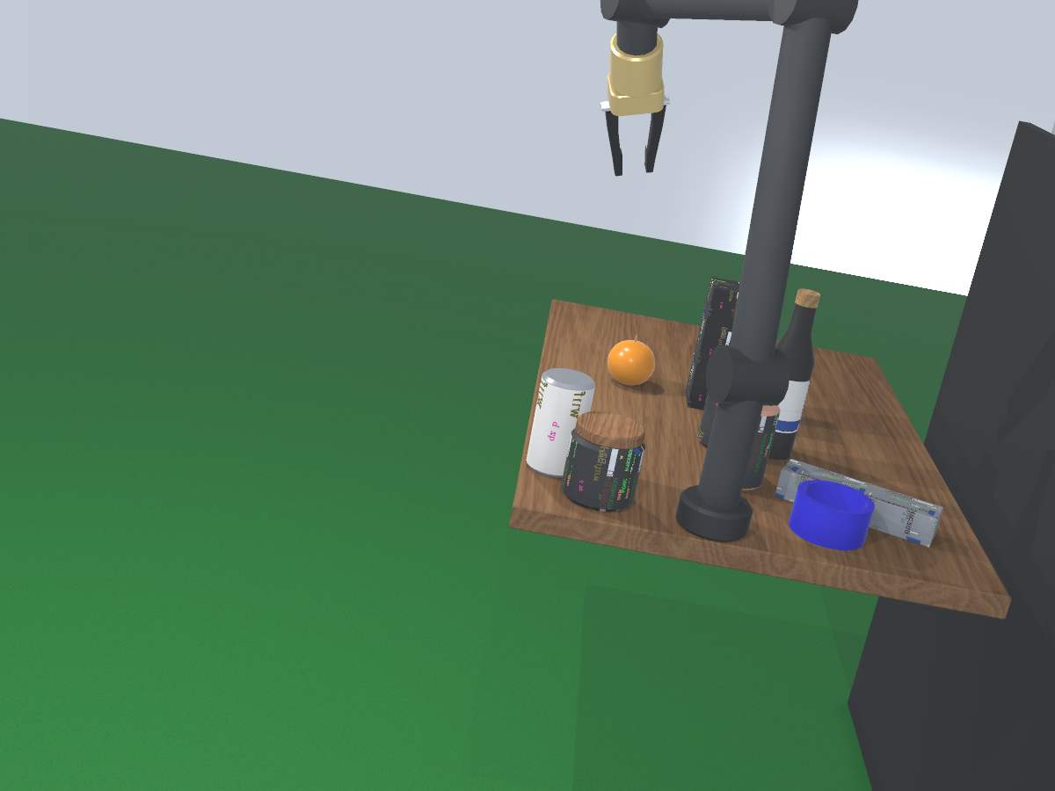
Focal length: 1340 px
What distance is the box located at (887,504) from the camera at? Approx. 165 centimetres
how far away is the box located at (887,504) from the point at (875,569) Approx. 12 centimetres
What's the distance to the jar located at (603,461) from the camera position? Approx. 155 centimetres
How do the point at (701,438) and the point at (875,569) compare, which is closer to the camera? The point at (875,569)
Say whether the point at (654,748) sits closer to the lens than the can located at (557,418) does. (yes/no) No
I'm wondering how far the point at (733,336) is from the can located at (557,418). Approx. 24 centimetres
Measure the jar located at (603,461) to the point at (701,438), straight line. Approx. 32 centimetres
